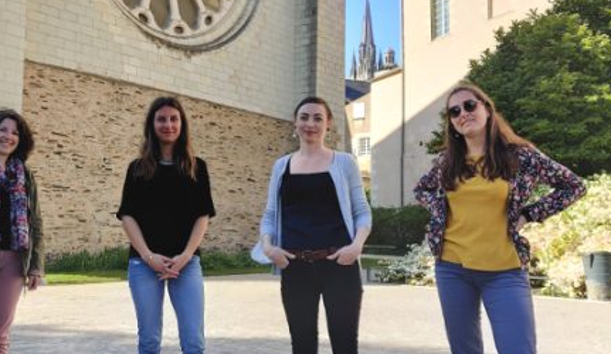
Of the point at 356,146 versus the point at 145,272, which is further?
the point at 356,146

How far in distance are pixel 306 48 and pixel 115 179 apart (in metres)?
8.26

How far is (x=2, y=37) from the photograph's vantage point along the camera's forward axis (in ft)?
42.5

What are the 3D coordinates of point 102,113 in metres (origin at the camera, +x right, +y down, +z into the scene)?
(-4.98, -1.56, 15.10)

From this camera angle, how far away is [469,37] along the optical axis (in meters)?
28.4

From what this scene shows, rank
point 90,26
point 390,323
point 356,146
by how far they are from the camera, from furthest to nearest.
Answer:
point 356,146, point 90,26, point 390,323

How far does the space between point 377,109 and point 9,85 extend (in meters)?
22.2

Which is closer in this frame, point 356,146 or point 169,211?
point 169,211

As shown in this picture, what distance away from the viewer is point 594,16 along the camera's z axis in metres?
20.5

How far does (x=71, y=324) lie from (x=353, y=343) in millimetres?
4459

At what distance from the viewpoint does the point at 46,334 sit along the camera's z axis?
220 inches

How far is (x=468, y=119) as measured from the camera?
2752 mm

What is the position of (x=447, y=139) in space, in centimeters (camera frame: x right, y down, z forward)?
(62, -16, 288)

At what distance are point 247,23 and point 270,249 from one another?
17377mm

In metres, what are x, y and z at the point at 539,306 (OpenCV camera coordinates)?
(3.31, 1.86, 9.33)

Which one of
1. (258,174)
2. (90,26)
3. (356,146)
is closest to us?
(90,26)

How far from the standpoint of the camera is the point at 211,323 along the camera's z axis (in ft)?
22.3

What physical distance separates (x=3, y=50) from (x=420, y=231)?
16.2 meters

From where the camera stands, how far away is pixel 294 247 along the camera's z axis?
2.79 metres

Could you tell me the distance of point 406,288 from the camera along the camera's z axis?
1222 cm

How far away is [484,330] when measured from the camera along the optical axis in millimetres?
6698

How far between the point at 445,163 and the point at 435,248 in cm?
37

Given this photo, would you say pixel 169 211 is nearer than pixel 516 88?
Yes
